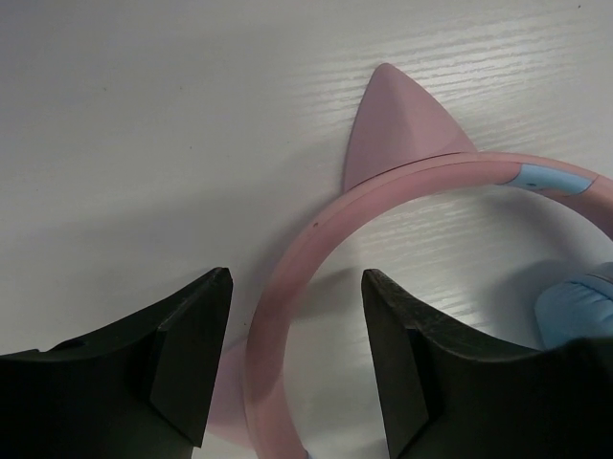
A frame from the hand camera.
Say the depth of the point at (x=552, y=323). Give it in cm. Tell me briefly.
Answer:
Maybe 15.0 cm.
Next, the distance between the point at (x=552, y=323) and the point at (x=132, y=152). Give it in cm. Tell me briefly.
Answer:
Around 18.1 cm, point to point.
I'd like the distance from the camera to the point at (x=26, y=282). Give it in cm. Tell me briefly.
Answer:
Estimated at 15.3 cm.
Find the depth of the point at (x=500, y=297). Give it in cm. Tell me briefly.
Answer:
Close to 16.4 cm.
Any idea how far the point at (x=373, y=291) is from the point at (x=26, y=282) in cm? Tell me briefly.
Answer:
It's about 14.1 cm.
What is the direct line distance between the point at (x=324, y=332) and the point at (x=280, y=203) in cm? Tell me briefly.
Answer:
I'd say 5.9 cm.
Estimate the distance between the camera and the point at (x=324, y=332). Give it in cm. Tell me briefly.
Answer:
16.3 cm or so.
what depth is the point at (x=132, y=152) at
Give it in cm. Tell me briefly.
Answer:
Approximately 14.6 cm.
